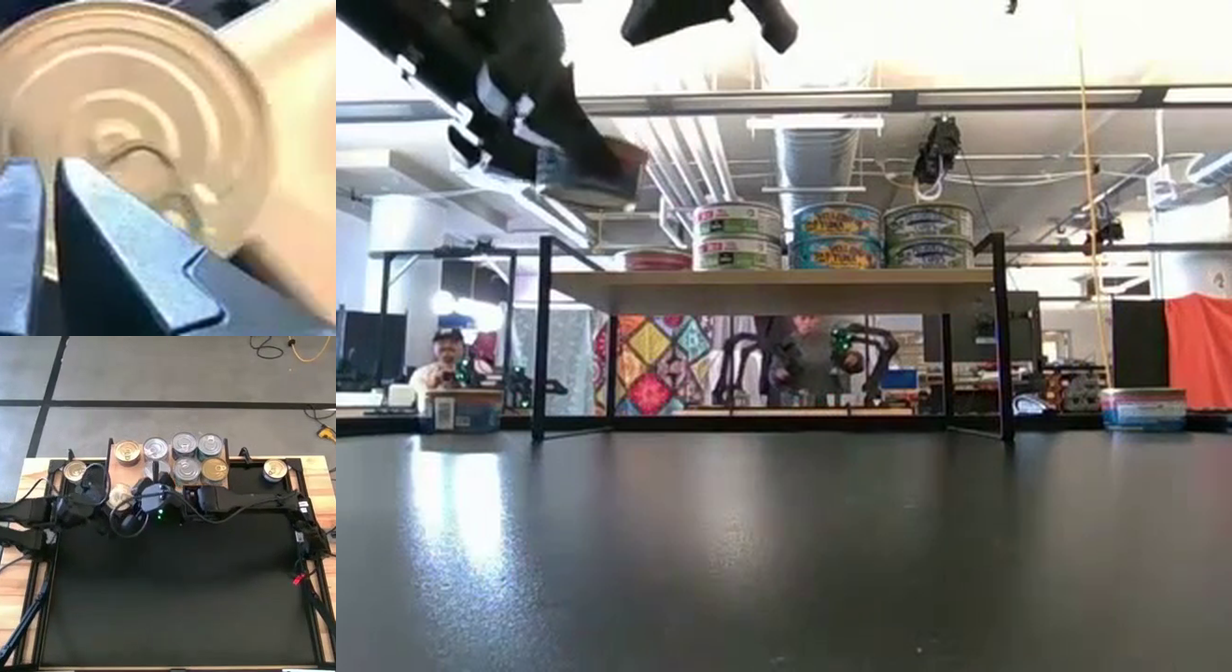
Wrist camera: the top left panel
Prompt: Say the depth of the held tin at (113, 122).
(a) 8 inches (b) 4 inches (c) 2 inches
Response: (a) 8 inches

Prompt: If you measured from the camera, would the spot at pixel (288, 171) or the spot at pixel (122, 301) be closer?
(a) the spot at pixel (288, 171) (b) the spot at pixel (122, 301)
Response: (b) the spot at pixel (122, 301)

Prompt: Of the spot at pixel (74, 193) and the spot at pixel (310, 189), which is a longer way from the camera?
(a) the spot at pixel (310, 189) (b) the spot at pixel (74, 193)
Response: (a) the spot at pixel (310, 189)

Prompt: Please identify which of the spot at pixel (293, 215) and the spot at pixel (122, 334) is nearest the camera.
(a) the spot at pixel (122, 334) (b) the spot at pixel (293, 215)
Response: (a) the spot at pixel (122, 334)

